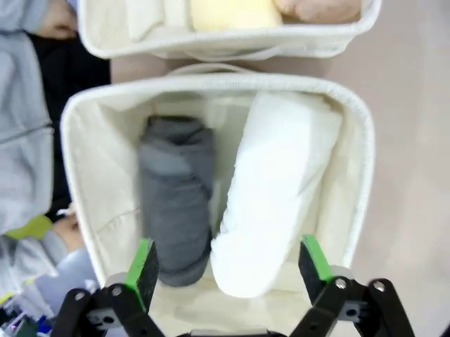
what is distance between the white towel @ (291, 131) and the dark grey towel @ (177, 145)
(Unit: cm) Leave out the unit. 10
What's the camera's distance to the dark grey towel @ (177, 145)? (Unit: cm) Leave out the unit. 23
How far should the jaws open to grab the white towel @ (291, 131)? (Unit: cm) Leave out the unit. 7
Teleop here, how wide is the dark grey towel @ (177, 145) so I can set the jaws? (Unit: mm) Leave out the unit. 69
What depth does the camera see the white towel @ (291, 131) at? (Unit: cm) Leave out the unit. 19
